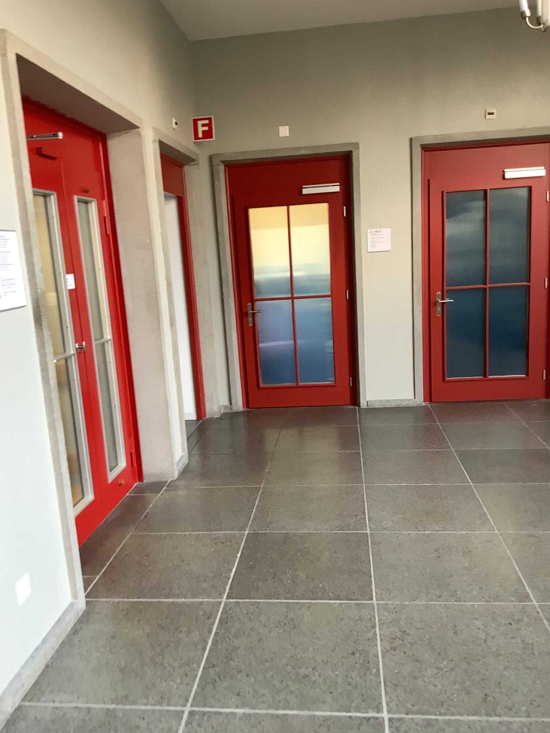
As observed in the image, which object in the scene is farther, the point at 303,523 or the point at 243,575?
the point at 303,523

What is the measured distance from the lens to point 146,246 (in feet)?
13.5

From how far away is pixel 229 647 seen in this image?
8.08 ft

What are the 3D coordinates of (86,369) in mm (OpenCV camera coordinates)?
(-1127, 30, 3607)

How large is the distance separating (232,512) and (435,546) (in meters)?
1.24

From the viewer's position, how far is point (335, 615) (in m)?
2.64

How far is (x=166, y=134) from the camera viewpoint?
4.64m

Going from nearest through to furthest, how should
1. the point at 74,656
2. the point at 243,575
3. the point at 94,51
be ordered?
the point at 74,656 < the point at 243,575 < the point at 94,51

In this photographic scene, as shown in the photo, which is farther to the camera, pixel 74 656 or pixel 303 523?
pixel 303 523

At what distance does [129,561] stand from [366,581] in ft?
4.07

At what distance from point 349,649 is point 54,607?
1264 millimetres

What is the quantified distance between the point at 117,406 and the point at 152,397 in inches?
9.8

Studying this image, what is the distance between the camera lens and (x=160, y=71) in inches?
178

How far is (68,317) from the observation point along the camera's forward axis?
3424 millimetres

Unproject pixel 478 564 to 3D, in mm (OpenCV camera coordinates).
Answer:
(985, 973, 2965)

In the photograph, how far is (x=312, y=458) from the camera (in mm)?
4602

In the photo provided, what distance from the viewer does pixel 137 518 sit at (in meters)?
3.71

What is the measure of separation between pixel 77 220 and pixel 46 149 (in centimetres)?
44

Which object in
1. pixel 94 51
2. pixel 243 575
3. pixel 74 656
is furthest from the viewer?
pixel 94 51

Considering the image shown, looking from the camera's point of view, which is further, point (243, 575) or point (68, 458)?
point (68, 458)

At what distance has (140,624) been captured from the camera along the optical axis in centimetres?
265

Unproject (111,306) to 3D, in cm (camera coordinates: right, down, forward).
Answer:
(-109, -39, 405)

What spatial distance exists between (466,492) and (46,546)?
249 centimetres
